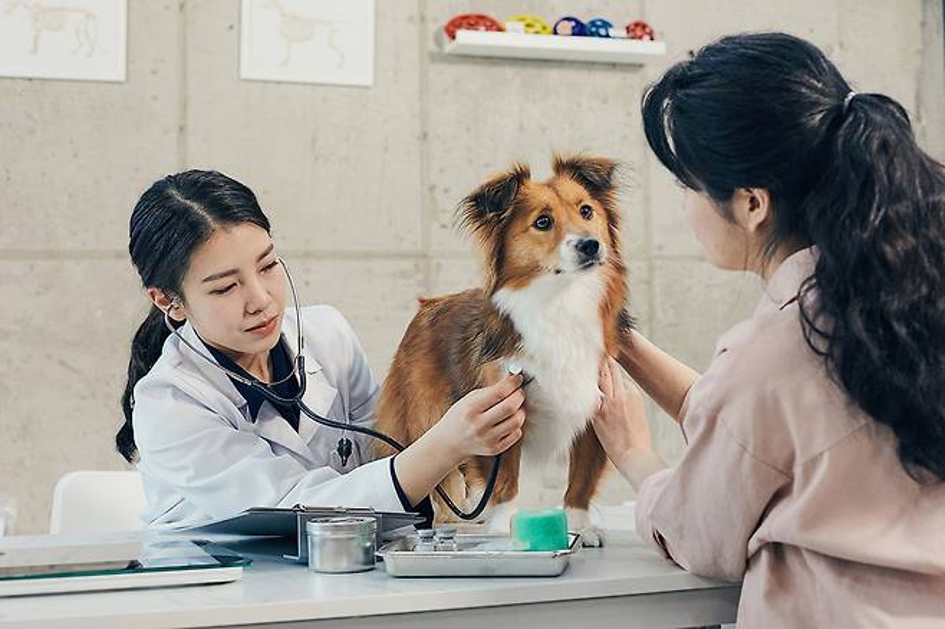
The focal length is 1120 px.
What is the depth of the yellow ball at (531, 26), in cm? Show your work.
Edges: (504, 22), (552, 26)
Actual size ≈ 17.3 cm
Size in pixels = √((552 - 504)² + (26 - 22)²) = 48 px
Depth = focal length · actual size / size in pixels = 1120 · 17.3 / 48 = 403.7 cm
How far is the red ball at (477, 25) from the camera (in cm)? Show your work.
Edges: (444, 33), (502, 23)
Actual size ≈ 20.7 cm
Size in pixels = √((502 - 444)² + (33 - 23)²) = 59 px
Depth = focal length · actual size / size in pixels = 1120 · 20.7 / 59 = 392.9 cm
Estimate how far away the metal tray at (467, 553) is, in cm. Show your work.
Edges: (378, 554), (574, 554)
Actual size ≈ 23.7 cm
Size in pixels = 574 - 378 = 196 px
Depth = focal length · actual size / size in pixels = 1120 · 23.7 / 196 = 135.4 cm
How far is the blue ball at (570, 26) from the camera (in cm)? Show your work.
Edges: (552, 30), (587, 30)
Actual size ≈ 12.7 cm
Size in pixels = 587 - 552 = 35 px
Depth = focal length · actual size / size in pixels = 1120 · 12.7 / 35 = 406.4 cm
